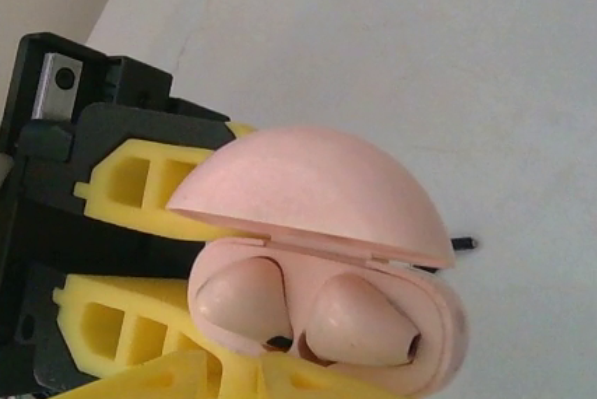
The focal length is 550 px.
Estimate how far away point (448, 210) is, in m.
0.28
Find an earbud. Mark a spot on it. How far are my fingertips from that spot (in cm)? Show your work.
Where the fingertips would meet: pixel (232, 376), depth ≈ 9.4 cm
Earbud: pixel (357, 326), depth ≈ 7.8 cm
Ahead = object depth − fingertip depth = 7.8 − 9.4 = -1.6 cm
Right of the fingertips ≈ 1.7 cm
Down from the fingertips ≈ -1.3 cm
Distance = √(ahead² + right² + down²) = √((-1.6)² + 1.7² + (-1.3)²) = 2.7 cm
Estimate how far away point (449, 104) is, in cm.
29.6
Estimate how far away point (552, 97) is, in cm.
25.9
